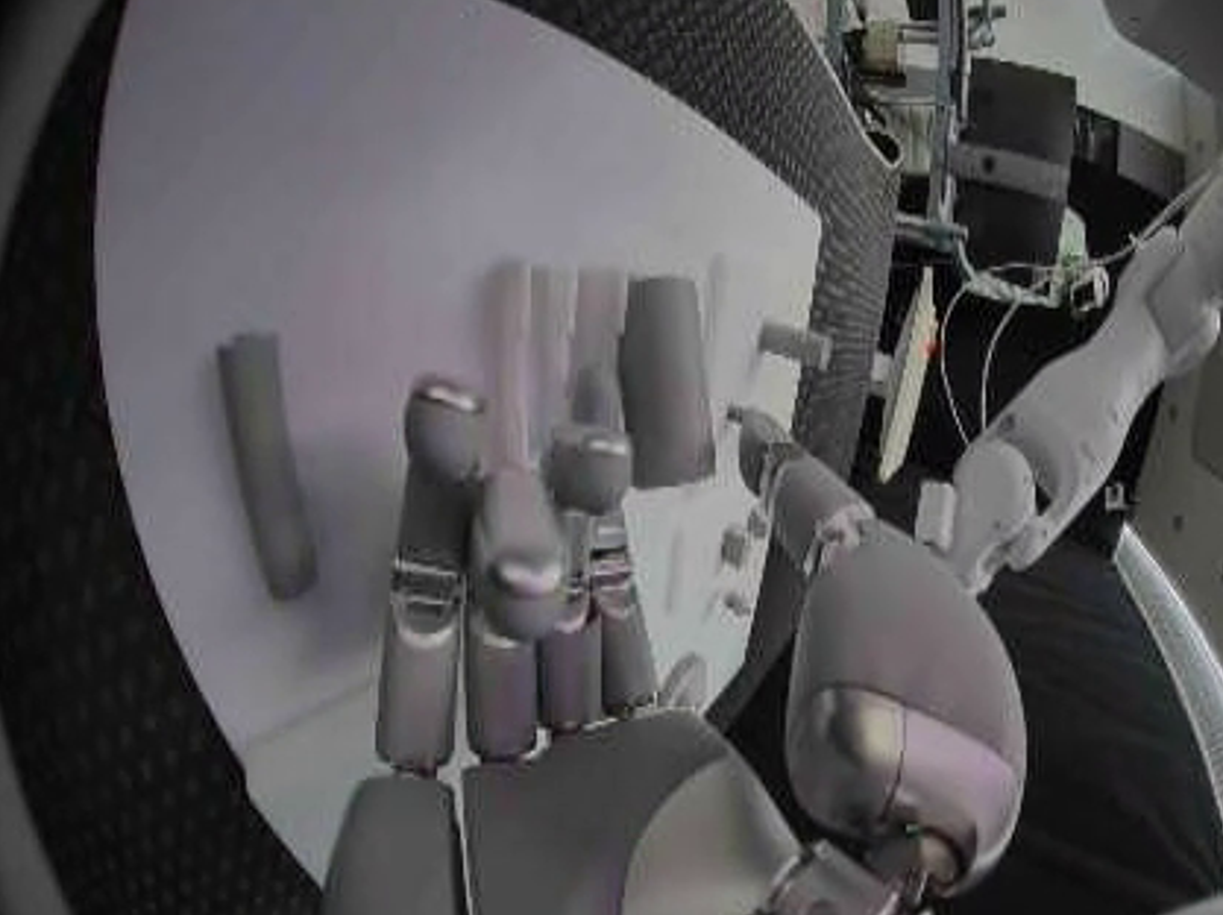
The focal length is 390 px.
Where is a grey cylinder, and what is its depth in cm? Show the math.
Pixel: (658, 353)
Endpoints: (623, 385), (705, 377)
Size in the image = √((705 - 623)² + (385 - 377)²) = 82 px
Real size ≈ 2.8 cm
Depth = focal length × real size / size in the image = 390 × 2.8 / 82 = 13.3 cm
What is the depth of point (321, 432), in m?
0.080
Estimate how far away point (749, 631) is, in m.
0.412
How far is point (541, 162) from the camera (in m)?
0.106
